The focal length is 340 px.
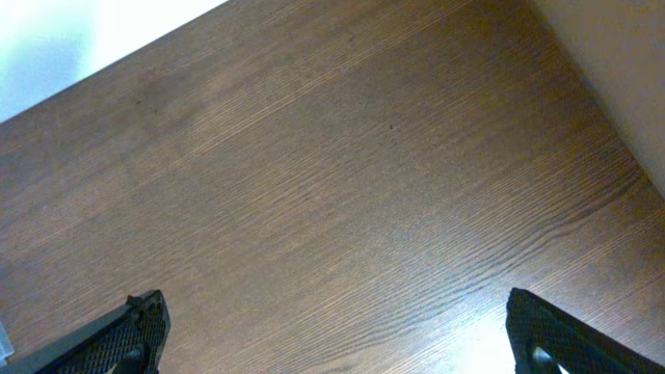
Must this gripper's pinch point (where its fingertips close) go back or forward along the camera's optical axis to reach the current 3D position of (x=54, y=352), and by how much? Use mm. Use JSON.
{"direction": "back", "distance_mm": 33}

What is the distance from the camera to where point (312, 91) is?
14.85 inches

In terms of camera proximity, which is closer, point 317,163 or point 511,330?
point 511,330

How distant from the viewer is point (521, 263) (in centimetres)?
34.4

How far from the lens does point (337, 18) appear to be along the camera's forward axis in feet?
1.274

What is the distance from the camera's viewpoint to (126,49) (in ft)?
1.253

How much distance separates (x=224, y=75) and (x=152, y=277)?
0.774 feet

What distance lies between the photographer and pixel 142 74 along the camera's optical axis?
0.388 metres

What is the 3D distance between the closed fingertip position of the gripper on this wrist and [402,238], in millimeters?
269

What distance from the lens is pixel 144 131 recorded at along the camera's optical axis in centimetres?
37.8

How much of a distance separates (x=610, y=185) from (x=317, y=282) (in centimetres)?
32.4

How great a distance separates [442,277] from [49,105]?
18.91 inches

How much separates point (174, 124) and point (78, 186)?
126mm

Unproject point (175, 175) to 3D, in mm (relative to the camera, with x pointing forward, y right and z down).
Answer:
(370, -170, -12)

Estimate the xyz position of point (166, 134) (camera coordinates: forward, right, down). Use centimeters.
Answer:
(37.7, -18.3, -5.7)

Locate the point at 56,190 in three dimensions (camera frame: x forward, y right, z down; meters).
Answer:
(0.373, -0.305, 0.006)

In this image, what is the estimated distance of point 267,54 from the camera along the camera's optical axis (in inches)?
15.17

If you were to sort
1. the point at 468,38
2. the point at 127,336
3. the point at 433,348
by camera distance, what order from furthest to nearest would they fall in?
the point at 468,38, the point at 433,348, the point at 127,336

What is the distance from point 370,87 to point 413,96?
4.8 cm

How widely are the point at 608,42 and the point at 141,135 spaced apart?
19.54 inches

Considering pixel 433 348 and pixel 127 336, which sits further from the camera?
pixel 433 348

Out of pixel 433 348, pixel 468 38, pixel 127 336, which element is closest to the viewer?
pixel 127 336

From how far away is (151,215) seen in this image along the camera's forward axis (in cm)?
36.5

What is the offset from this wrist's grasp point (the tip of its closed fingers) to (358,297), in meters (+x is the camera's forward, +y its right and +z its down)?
(0.251, 0.030, 0.080)

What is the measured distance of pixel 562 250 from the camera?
34.4 centimetres

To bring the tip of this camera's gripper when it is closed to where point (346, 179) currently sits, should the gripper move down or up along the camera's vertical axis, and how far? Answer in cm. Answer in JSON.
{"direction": "up", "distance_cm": 4.2}
